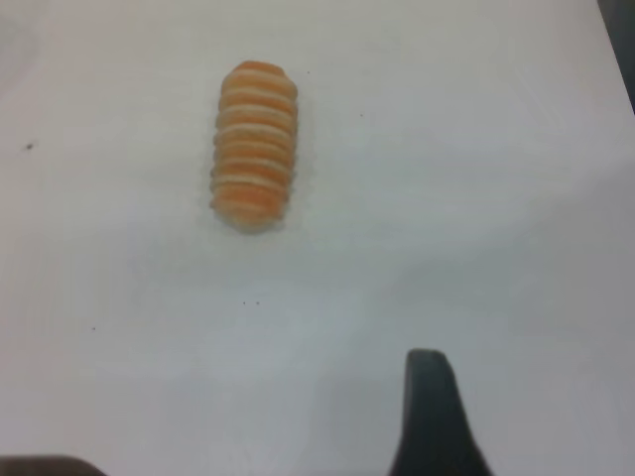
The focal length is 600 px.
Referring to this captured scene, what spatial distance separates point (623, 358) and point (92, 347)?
37.3 centimetres

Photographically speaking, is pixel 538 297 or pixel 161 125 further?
pixel 161 125

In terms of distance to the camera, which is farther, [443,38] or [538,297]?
[443,38]

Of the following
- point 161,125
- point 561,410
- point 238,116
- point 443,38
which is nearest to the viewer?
point 561,410

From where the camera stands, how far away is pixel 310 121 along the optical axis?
511 mm

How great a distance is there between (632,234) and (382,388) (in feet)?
0.77

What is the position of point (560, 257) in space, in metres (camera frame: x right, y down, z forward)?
(0.188, 0.011, 0.463)

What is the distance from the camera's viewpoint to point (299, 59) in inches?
21.22

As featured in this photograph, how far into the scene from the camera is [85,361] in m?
0.42

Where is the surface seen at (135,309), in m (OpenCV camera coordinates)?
(-0.128, 0.048, 0.437)

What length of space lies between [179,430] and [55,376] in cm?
9.4

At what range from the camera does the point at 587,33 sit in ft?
1.84

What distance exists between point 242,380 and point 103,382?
0.09 m

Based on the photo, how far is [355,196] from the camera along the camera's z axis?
48.1cm

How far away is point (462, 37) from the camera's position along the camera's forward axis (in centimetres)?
55.5

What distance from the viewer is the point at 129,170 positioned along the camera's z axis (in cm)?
48.7

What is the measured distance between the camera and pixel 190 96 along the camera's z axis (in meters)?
0.52

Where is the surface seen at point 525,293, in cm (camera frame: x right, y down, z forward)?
(15.8, 3.7, 45.0)

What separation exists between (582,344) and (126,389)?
32.1cm

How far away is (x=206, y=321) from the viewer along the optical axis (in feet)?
1.43

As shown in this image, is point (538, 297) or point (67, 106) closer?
point (538, 297)

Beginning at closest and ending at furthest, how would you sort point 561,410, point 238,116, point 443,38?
point 561,410 < point 238,116 < point 443,38

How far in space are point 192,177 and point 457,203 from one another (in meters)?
0.21
